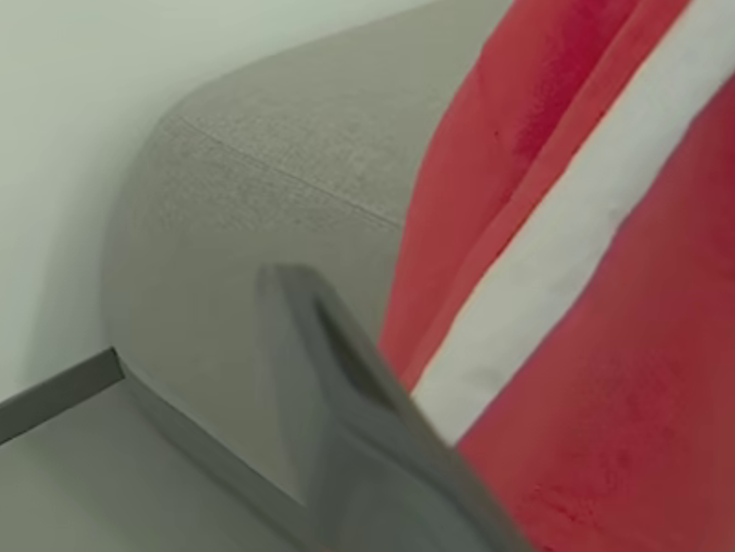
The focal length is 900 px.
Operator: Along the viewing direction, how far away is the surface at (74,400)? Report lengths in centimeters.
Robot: 81.3
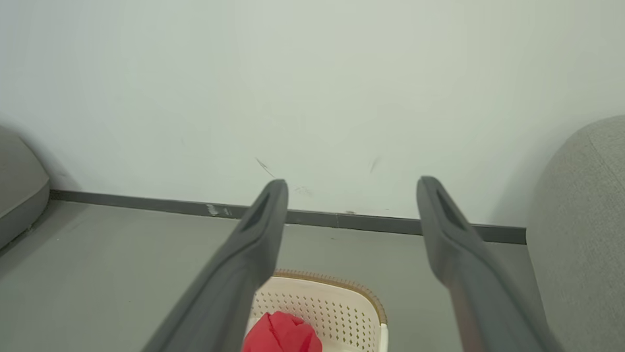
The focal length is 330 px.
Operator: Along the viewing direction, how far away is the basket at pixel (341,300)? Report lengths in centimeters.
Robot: 49.1
